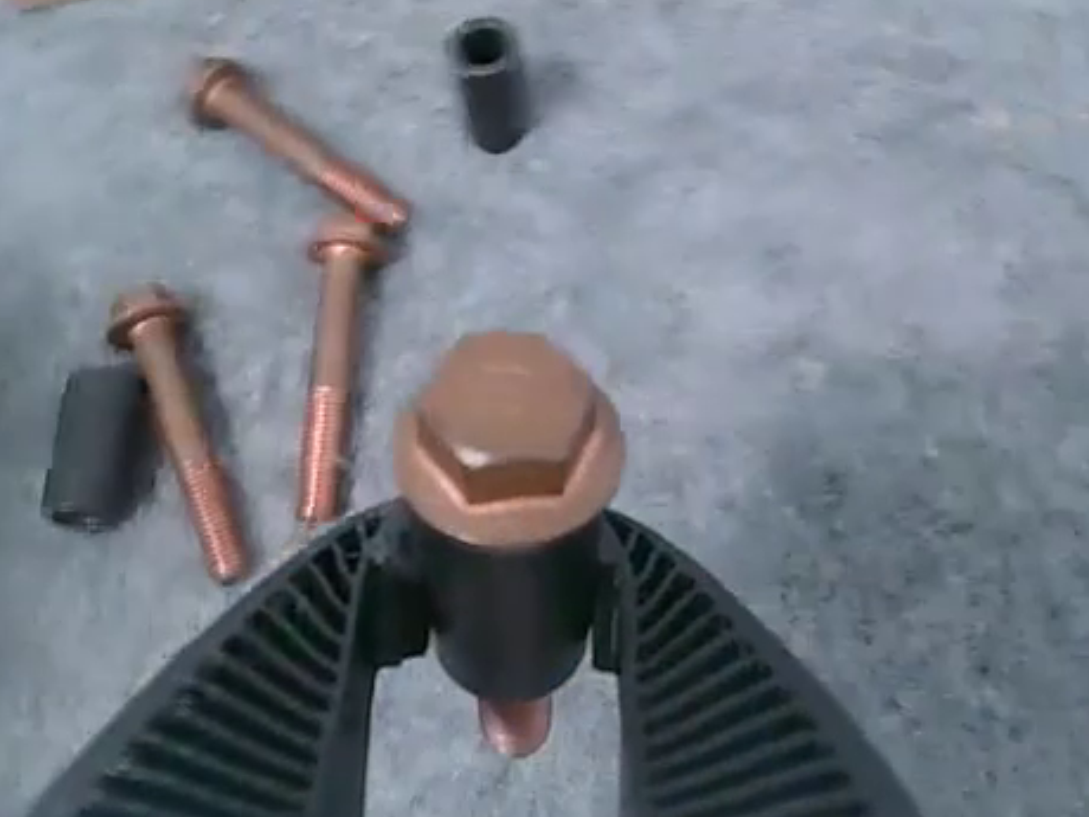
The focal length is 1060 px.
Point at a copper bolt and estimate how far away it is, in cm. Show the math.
Pixel: (147, 318)
Edges: (138, 290), (206, 566)
Size in the image = √((206 − 138)² + (566 − 290)²) = 284 px
Real size ≈ 6.9 cm
Distance = focal length × real size ÷ size in the image = 1060 × 6.9 ÷ 284 = 25.8 cm
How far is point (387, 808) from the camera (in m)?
0.221
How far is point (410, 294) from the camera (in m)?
0.269
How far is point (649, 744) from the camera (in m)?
0.092
